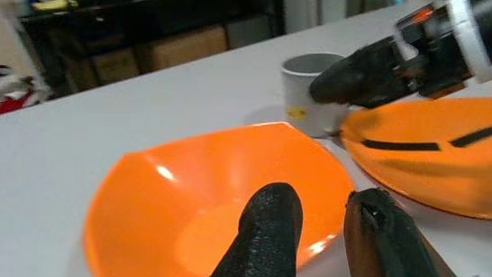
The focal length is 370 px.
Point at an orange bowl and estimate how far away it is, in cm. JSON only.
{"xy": [217, 215], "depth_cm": 32.4}
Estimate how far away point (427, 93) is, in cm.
25.0
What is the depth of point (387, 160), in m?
0.376
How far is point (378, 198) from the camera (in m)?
0.085
